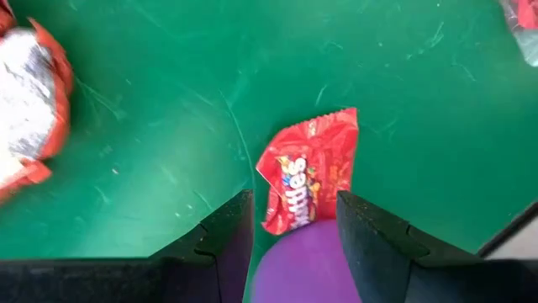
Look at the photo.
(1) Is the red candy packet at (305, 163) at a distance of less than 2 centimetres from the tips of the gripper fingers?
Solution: Nope.
